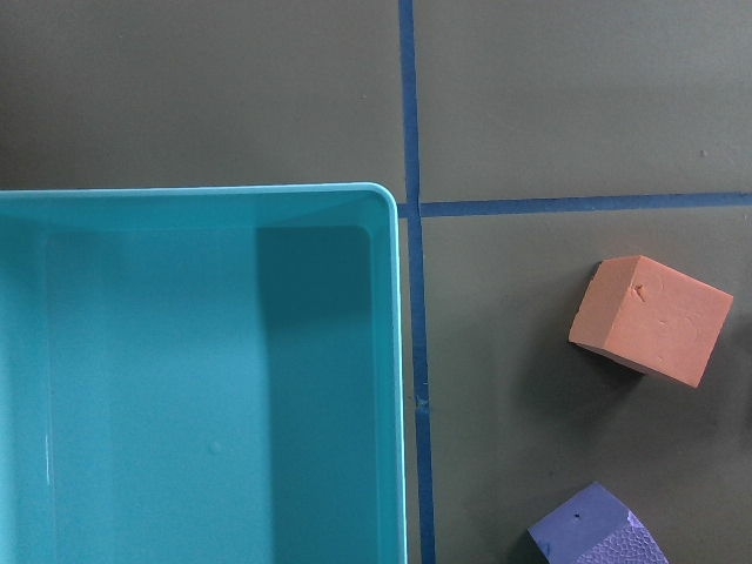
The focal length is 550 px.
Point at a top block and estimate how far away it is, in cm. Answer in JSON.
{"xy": [651, 317], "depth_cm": 32.7}
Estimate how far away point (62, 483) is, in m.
0.369
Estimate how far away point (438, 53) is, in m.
0.380
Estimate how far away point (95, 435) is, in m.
0.370
